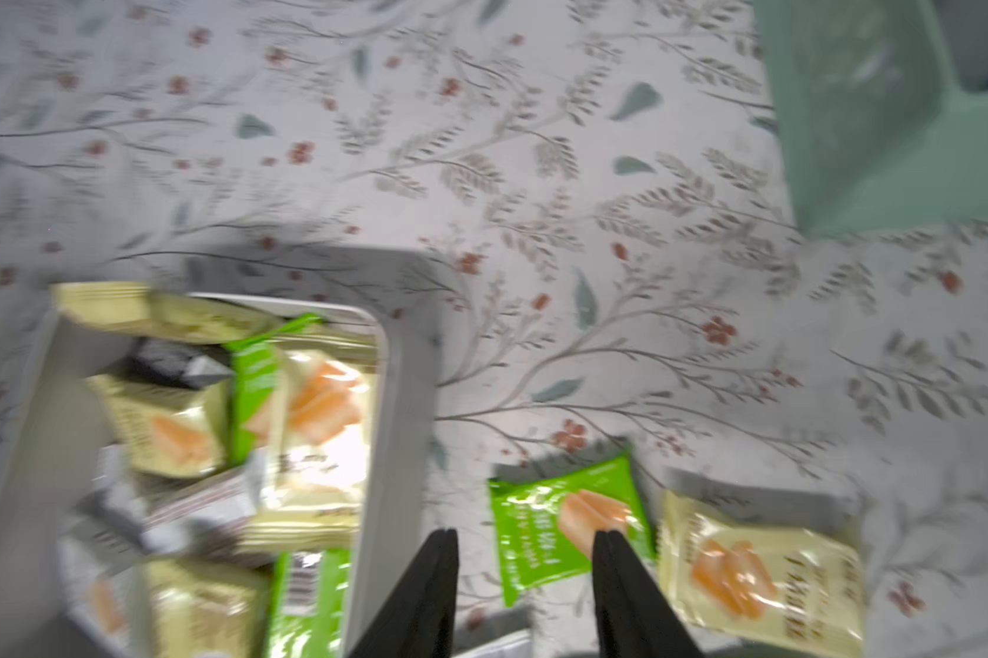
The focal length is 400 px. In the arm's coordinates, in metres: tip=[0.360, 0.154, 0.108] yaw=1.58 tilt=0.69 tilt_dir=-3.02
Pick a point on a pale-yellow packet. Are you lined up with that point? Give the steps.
Pale-yellow packet: at (764, 571)
Spot straight below the gripper: (549, 486)
Gap right in the image: about 0.093 m
Gap up in the image: about -0.030 m
Image right, in the arm's axes = (cos(yaw), sin(yaw)) = (cos(1.58), sin(1.58)) = (-0.009, 1.000)
Image up, in the arm's axes = (-sin(yaw), cos(yaw)) = (-1.000, -0.009)
Move = gap right * image right + gap up * image up = 0.093 * (-0.009, 1.000) + (-0.030) * (-1.000, -0.009) = (0.029, 0.093) m
Goal = tip + move = (0.360, 0.154) + (0.029, 0.093) = (0.389, 0.247) m
Distance to move = sqrt(0.029^2 + 0.093^2) = 0.097 m
Lined up (within 0.02 m)? 0.097 >= 0.02, so no
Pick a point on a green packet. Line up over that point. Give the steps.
Green packet: at (556, 529)
Spot straight below the gripper: (549, 486)
Gap right in the image: about 0.004 m
Gap up in the image: about -0.018 m
Image right, in the arm's axes = (cos(yaw), sin(yaw)) = (cos(1.58), sin(1.58)) = (-0.009, 1.000)
Image up, in the arm's axes = (-sin(yaw), cos(yaw)) = (-1.000, -0.009)
Move = gap right * image right + gap up * image up = 0.004 * (-0.009, 1.000) + (-0.018) * (-1.000, -0.009) = (0.018, 0.004) m
Goal = tip + move = (0.360, 0.154) + (0.018, 0.004) = (0.378, 0.158) m
Distance to move = sqrt(0.018^2 + 0.004^2) = 0.018 m
Lined up before the move (within 0.02 m)? 0.018 < 0.02, so yes
